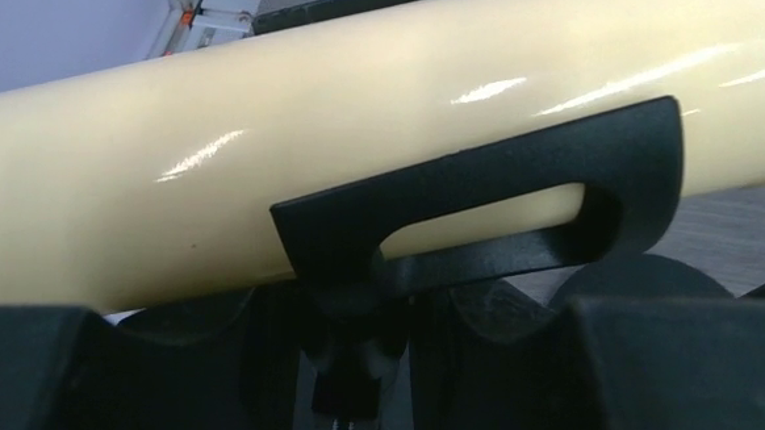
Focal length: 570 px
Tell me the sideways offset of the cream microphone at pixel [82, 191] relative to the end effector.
left 3.0 centimeters
